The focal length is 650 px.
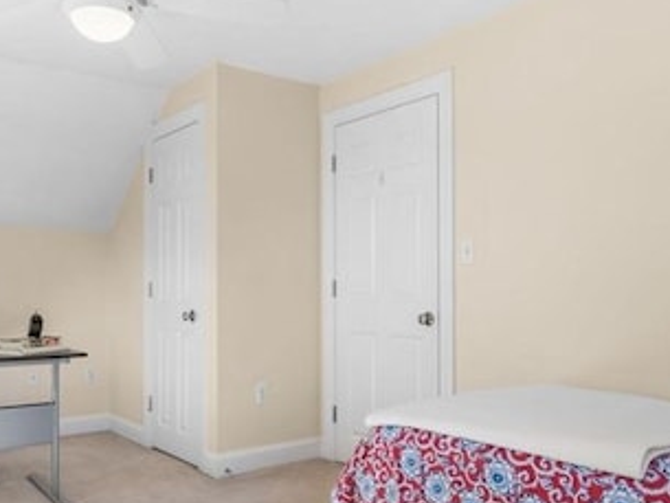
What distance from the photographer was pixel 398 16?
3185mm

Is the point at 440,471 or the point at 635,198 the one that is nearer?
the point at 440,471

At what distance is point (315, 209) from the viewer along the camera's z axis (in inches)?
160

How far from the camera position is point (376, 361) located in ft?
12.1

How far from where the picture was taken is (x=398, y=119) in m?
3.64

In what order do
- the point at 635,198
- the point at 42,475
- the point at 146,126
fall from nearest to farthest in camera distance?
the point at 635,198 < the point at 42,475 < the point at 146,126

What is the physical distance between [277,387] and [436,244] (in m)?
1.28

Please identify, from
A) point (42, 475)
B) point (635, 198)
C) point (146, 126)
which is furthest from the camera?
point (146, 126)

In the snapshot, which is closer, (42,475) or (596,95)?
(596,95)

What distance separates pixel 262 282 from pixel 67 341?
1766 millimetres

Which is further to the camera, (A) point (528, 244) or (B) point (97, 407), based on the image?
(B) point (97, 407)

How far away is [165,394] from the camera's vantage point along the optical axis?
13.4ft

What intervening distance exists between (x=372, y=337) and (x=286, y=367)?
0.57 m

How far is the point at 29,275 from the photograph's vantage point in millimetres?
4401

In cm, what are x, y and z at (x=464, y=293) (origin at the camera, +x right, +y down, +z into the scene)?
(62, 21, 327)

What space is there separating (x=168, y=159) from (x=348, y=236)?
4.29 ft

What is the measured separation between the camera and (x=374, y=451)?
84.2 inches

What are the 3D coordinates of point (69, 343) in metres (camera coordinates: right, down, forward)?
(-1.97, 0.68, 4.56)

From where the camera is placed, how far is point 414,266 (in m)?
3.50

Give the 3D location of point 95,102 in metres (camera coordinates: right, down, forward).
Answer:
(-1.53, -0.95, 4.01)

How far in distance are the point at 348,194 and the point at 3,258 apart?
8.02 ft

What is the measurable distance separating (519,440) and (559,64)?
71.5 inches

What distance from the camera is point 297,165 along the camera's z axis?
4.01 metres
